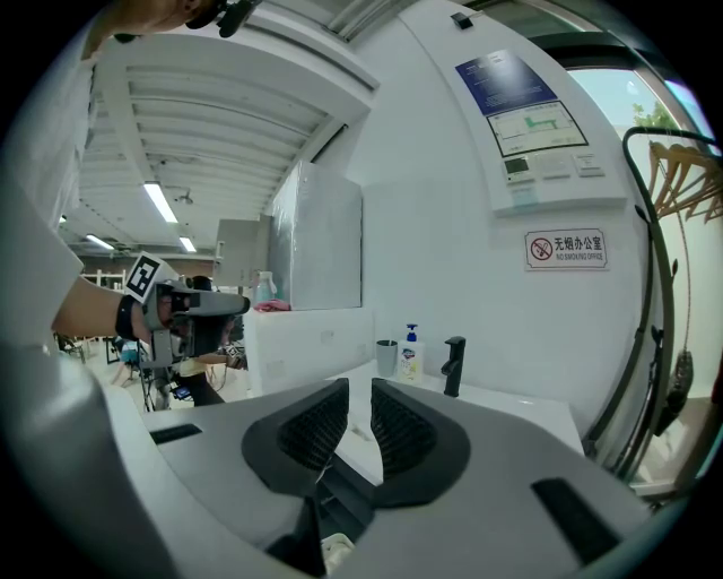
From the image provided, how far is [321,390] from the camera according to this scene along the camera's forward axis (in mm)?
89

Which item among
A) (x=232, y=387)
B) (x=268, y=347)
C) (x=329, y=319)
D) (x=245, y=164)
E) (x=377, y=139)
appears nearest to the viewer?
(x=268, y=347)

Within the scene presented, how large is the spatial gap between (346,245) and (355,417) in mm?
696

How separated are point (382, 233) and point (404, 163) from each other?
360 mm

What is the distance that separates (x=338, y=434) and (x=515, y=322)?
558mm

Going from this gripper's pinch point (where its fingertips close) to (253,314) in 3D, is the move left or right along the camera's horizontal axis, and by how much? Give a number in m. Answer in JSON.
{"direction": "left", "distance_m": 0.353}

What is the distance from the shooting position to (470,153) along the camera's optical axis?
0.454m

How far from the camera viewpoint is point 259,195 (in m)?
2.199

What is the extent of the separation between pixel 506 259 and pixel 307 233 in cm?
72.3

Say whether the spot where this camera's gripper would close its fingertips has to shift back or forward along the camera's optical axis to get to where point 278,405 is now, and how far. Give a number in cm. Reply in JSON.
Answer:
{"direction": "back", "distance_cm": 3.8}

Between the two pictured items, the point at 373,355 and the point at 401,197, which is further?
the point at 373,355

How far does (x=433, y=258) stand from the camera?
59.5 cm

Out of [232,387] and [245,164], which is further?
[232,387]

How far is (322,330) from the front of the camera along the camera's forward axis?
0.622m

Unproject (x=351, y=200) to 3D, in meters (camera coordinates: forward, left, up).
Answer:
(0.822, 0.050, 0.494)

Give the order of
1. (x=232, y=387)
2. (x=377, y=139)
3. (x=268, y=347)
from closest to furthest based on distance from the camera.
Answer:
(x=268, y=347), (x=377, y=139), (x=232, y=387)

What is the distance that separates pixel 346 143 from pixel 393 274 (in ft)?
3.653

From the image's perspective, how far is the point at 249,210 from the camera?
101.49 inches

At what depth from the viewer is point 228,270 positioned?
2.797 feet

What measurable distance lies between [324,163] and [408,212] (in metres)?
1.099

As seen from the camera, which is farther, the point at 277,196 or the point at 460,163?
the point at 277,196

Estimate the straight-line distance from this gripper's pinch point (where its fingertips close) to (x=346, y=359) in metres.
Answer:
0.619

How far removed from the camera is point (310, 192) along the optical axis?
665mm

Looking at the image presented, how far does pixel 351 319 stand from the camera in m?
0.719

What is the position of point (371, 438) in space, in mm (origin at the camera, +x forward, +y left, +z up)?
(329, -23, -337)

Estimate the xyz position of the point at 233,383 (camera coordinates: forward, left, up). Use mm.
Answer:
(1897, 1810, -1259)

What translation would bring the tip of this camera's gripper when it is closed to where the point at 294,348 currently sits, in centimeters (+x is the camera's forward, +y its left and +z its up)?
(43.6, 22.2, -13.2)
